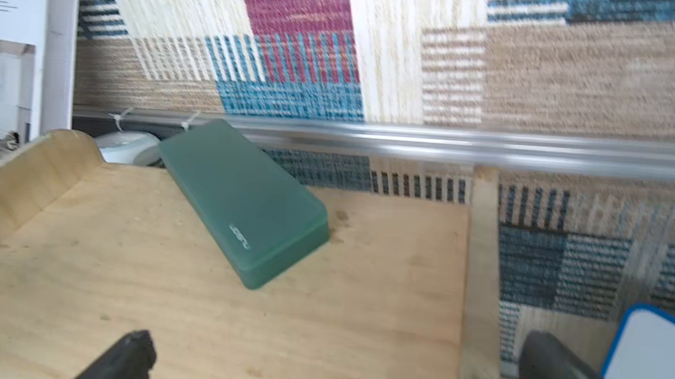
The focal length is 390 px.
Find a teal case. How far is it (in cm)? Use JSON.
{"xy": [263, 217], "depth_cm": 27.8}
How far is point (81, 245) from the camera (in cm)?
31.3
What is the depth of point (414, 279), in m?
0.25
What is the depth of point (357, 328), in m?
0.23
